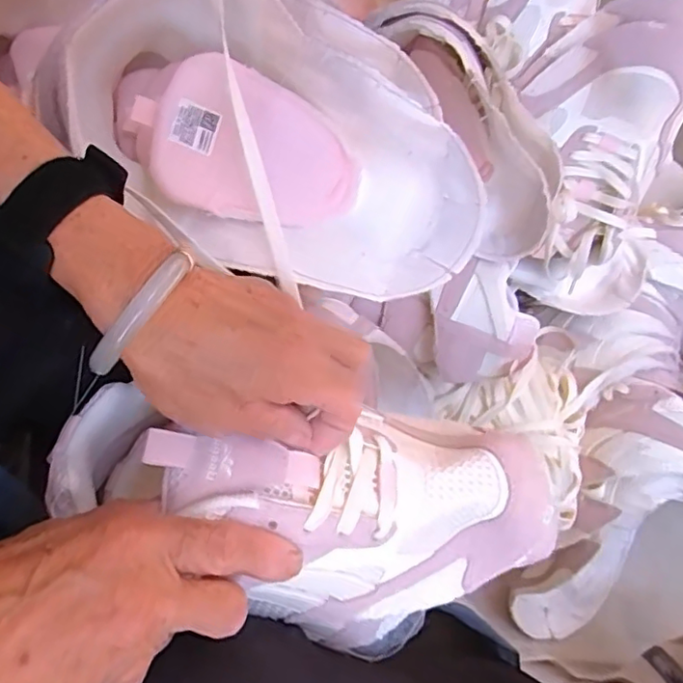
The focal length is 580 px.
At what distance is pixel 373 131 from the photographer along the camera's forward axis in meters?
0.317

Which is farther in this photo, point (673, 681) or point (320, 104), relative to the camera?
point (673, 681)

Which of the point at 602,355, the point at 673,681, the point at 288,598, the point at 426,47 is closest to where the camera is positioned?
the point at 288,598

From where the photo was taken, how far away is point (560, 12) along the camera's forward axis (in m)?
0.484

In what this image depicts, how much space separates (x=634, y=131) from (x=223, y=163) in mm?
348

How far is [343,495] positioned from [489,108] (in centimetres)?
29.0

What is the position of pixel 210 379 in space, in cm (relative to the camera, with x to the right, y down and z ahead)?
(-5.2, 1.4, 23.2)

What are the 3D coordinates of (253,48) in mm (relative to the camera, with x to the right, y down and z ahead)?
(-51, -168, 310)

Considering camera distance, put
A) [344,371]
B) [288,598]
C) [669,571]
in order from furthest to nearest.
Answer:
[669,571]
[288,598]
[344,371]

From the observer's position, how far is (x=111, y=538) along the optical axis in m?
0.221

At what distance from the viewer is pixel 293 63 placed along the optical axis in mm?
309

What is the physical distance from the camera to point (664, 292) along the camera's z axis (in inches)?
24.62

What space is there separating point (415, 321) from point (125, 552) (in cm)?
32.7

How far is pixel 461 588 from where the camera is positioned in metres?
0.333

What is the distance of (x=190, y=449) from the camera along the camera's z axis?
0.271m

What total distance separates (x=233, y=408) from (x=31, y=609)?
0.096m

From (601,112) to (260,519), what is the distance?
0.416m

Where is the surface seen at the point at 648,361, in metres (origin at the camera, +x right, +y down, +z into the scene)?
(0.288, 0.014, 0.595)

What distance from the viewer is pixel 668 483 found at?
1.770 feet

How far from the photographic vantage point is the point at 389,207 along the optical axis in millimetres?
346

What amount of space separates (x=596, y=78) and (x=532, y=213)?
12.8 cm

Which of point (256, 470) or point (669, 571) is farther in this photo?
point (669, 571)

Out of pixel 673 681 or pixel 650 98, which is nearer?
pixel 650 98
